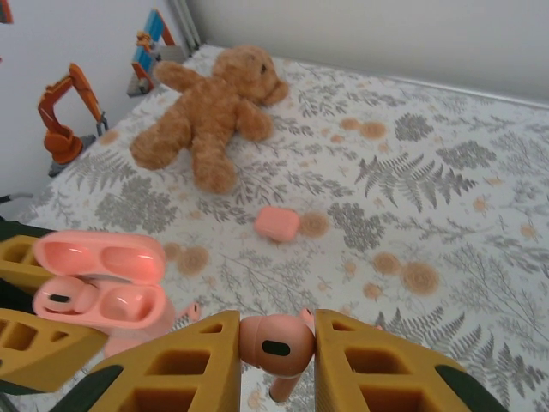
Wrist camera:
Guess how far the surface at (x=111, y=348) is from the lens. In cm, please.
Roughly 16.1cm.

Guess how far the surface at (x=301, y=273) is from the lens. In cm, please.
Roughly 42.4cm.

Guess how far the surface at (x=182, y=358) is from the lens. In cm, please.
Roughly 7.3cm.

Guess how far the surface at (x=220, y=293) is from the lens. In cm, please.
Roughly 43.2cm.

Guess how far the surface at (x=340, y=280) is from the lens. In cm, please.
Roughly 40.9cm.

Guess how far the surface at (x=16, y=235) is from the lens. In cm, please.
Roughly 17.0cm.

